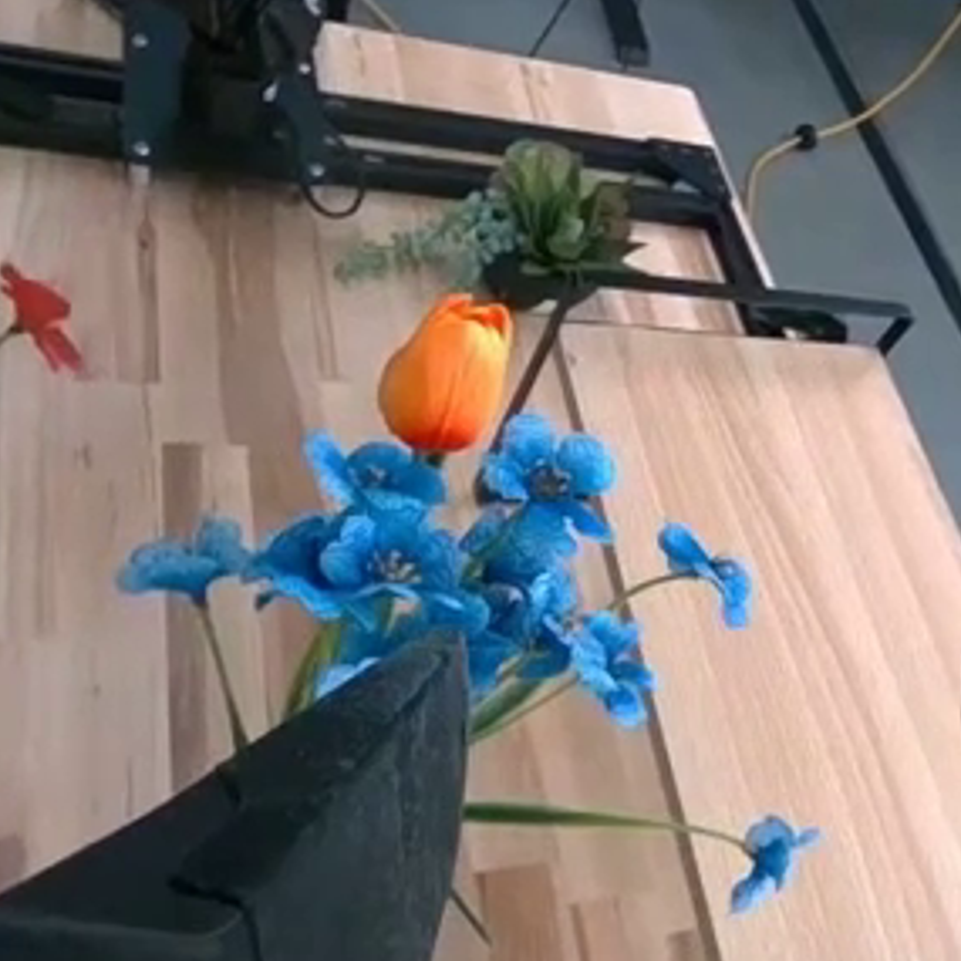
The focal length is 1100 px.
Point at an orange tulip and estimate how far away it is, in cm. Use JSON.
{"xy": [443, 386], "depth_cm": 29.2}
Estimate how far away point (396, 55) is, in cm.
85.2
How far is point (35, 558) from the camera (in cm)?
52.8
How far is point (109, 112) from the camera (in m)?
0.693
